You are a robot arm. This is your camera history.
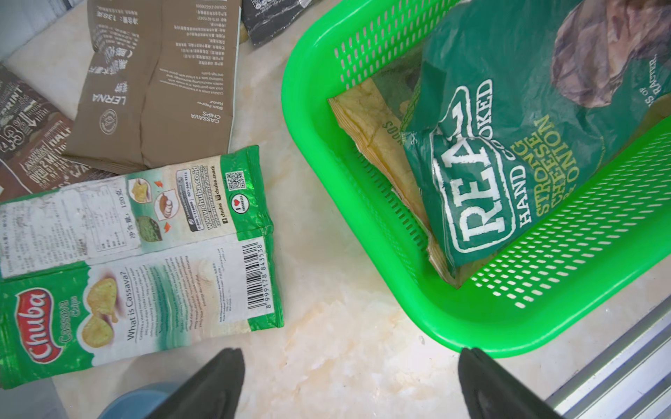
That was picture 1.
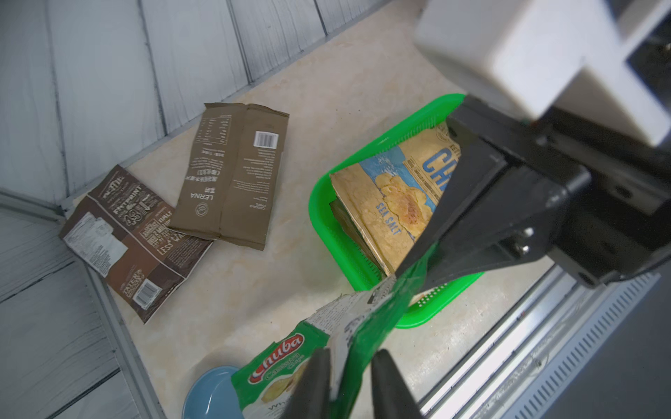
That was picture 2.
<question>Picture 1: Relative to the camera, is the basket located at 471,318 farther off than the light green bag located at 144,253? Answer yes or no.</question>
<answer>no</answer>
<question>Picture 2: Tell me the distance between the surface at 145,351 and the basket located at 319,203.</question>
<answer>roughly 39.1 cm</answer>
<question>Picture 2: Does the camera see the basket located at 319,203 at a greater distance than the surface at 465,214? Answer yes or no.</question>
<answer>yes</answer>
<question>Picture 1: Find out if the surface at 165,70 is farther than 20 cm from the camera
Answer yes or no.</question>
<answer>yes</answer>
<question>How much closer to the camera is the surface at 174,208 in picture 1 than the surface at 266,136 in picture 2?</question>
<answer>24.0 cm</answer>
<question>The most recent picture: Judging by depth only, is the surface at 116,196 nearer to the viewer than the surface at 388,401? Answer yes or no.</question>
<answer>no</answer>
